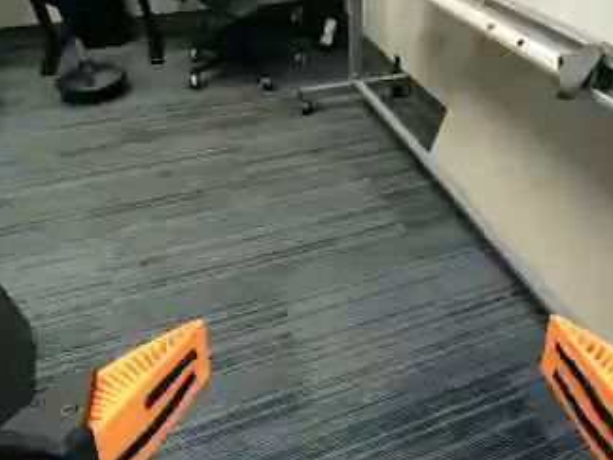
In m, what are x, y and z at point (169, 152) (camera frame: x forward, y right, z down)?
(1.957, -0.560, -0.323)

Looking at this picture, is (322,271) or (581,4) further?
(322,271)

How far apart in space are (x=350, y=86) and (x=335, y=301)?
48.82 inches

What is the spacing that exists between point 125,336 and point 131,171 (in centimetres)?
81.6

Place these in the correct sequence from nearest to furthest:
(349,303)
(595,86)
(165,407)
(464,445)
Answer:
1. (165,407)
2. (595,86)
3. (464,445)
4. (349,303)

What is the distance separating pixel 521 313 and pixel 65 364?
1201 millimetres

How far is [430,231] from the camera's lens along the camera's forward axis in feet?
4.82

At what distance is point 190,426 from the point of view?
3.448 ft

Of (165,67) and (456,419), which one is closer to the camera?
(456,419)

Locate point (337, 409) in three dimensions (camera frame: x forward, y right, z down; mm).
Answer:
(1044, 74, 416)

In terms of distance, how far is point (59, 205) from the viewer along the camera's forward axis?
5.638 feet

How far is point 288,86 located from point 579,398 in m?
2.40

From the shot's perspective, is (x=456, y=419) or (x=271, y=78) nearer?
(x=456, y=419)

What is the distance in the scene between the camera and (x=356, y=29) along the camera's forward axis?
6.479 ft

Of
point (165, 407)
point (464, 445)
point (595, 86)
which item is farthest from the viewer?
point (464, 445)

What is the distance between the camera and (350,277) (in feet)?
4.43

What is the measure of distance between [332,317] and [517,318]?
0.51 meters

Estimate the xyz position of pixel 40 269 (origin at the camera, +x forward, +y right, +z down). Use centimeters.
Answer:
(147.9, -79.8, 12.0)

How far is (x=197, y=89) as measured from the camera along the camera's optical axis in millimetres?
2416

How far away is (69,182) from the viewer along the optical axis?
1826 mm

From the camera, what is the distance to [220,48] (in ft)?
8.80

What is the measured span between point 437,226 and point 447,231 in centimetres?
4.0

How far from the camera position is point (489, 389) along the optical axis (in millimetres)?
1036
